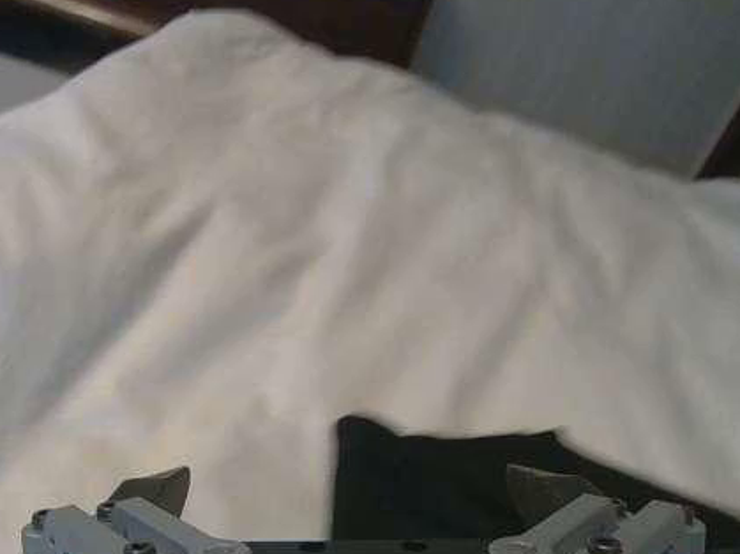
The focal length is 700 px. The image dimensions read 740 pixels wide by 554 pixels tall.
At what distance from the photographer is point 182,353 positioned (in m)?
0.359

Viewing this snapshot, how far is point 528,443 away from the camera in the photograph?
37.3 centimetres

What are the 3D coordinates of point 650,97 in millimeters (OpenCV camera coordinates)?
(1266, -807, 3320)

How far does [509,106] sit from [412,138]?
2.564 meters

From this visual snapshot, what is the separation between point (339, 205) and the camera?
59.9 centimetres

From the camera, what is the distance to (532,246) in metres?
0.669

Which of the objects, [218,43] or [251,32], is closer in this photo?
[218,43]

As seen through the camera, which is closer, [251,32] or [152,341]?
[152,341]

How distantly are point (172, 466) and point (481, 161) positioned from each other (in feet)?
2.224

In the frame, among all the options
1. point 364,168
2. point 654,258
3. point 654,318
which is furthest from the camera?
point 654,258

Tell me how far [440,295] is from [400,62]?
238.7cm

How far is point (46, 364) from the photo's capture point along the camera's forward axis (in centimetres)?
30.7

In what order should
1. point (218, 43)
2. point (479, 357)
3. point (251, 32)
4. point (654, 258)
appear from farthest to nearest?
point (251, 32), point (218, 43), point (654, 258), point (479, 357)

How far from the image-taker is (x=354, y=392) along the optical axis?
37.4 centimetres

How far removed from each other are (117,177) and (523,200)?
48.9cm

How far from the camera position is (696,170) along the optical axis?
3.449m

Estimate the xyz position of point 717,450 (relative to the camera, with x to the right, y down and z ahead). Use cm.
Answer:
(22.0, 11.1, 45.4)

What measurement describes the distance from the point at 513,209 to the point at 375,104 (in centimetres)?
33.4

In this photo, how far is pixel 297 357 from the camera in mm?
386

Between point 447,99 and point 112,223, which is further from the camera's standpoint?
point 447,99

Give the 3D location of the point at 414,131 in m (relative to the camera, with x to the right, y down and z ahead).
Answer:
(0.055, -0.184, 0.906)

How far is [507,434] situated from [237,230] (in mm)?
222

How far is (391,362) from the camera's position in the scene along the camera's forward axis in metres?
0.409
